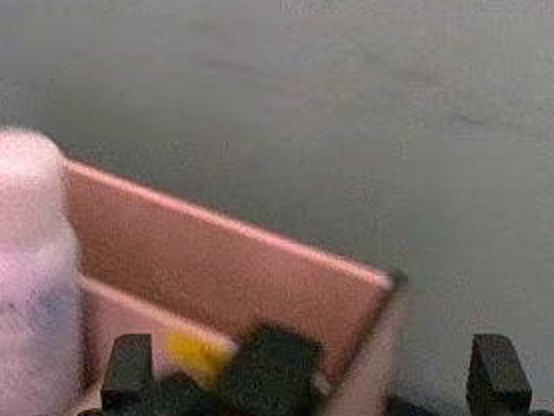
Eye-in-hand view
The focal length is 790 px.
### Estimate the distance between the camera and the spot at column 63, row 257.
About 26.8 centimeters

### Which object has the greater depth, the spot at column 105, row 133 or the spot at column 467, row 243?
The spot at column 105, row 133

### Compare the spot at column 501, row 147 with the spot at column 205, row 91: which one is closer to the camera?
The spot at column 501, row 147

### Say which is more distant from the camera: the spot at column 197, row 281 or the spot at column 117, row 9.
The spot at column 117, row 9

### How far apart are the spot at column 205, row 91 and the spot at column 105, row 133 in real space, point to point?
About 8.1 centimeters

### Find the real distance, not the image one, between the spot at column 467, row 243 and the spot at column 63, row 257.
About 21.2 centimeters

